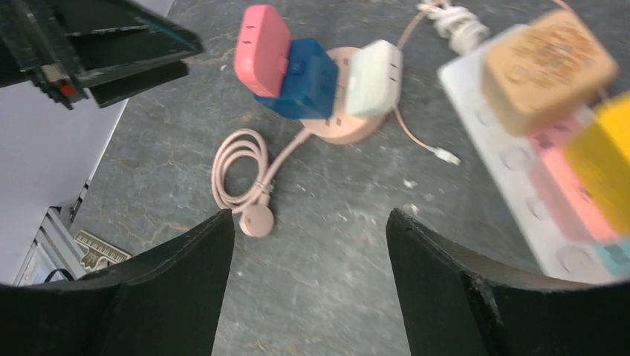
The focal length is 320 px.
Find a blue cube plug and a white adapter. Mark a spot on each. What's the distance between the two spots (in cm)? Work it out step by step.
Blue cube plug: pixel (304, 101), depth ≈ 29.2 cm
White adapter: pixel (374, 78), depth ≈ 28.4 cm
Offset in the image plane ≈ 6.5 cm
Depth offset = 29.2 − 28.4 = 0.8 cm
Straight-line distance = √(offset in the image plane² + depth offset²) = √(6.5² + 0.8²) = 6.5 cm
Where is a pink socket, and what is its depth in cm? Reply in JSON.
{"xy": [263, 44], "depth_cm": 25.2}
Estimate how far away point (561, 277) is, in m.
0.227
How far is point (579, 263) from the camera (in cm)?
22.4
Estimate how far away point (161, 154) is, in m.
0.494
